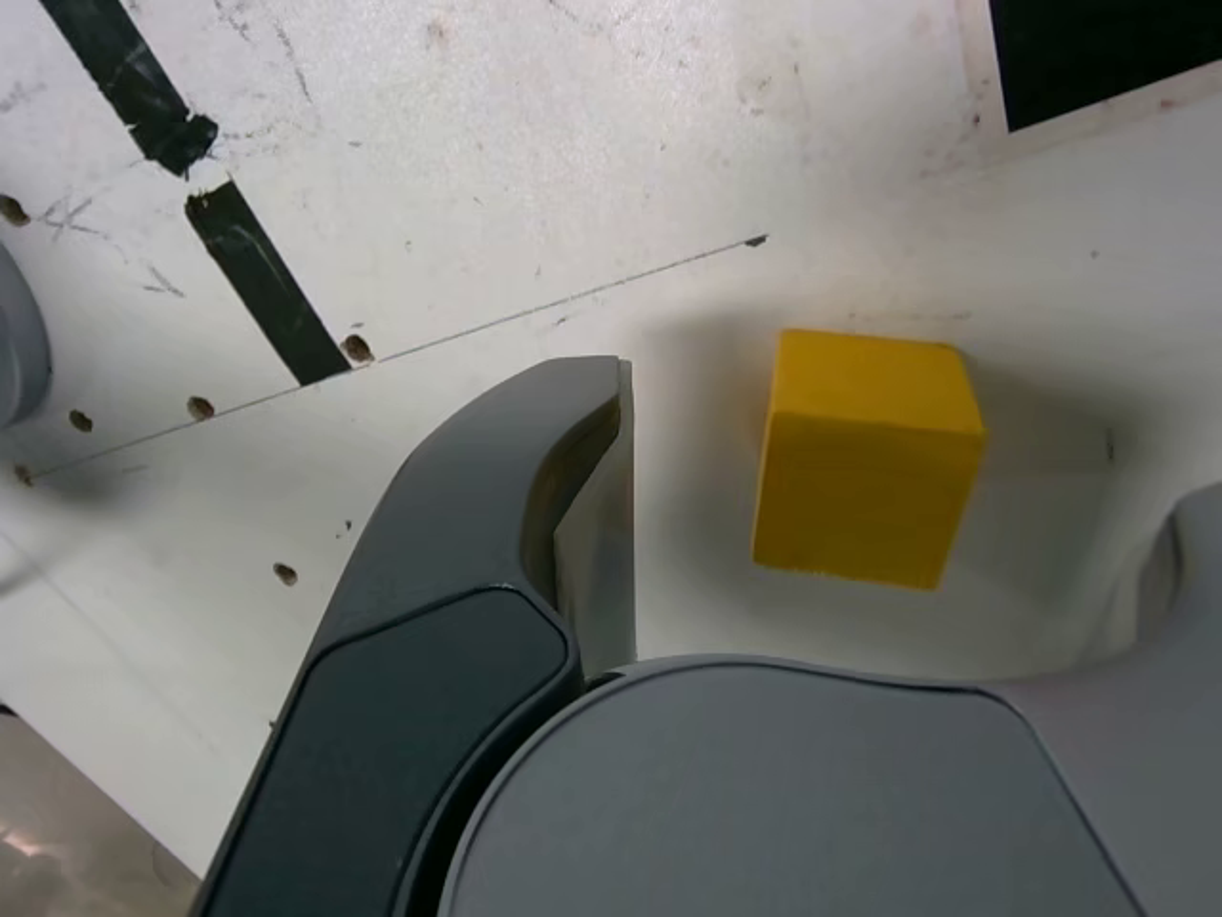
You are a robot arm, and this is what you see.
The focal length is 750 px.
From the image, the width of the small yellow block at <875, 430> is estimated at 3.8 cm.
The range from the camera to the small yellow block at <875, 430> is 13.5 cm.
